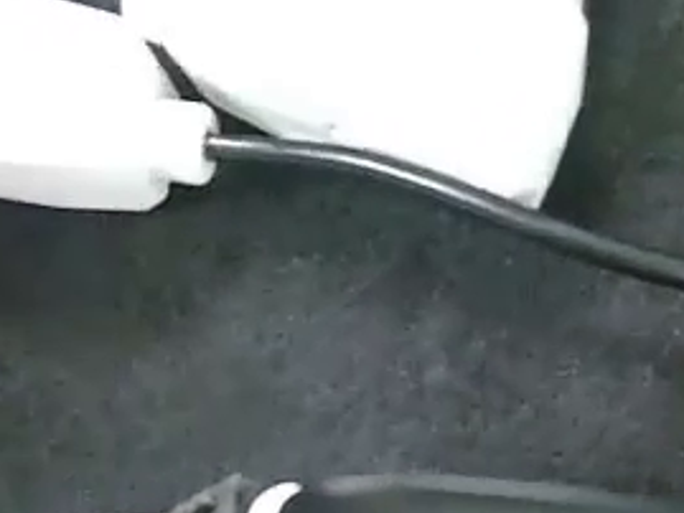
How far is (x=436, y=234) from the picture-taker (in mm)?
152

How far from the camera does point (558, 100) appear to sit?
134mm

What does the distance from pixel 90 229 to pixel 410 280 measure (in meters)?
0.044

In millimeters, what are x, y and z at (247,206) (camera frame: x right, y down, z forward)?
(-13, -7, 156)

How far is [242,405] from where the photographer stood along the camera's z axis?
152 millimetres

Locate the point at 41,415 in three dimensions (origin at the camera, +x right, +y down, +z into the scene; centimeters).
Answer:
(-4.1, 2.2, 15.7)

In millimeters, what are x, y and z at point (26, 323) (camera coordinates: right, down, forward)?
(-43, 9, 159)

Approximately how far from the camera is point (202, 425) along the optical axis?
0.153 meters

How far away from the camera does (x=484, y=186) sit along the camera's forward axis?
13.9 centimetres

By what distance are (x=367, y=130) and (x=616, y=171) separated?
0.112 feet

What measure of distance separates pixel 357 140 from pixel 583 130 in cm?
3.1

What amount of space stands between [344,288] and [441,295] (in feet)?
0.042

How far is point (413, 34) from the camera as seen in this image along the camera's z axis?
0.132 m

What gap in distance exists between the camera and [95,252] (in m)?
0.159

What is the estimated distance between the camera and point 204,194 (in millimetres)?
157

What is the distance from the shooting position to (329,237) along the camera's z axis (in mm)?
154

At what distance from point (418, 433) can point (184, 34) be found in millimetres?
57
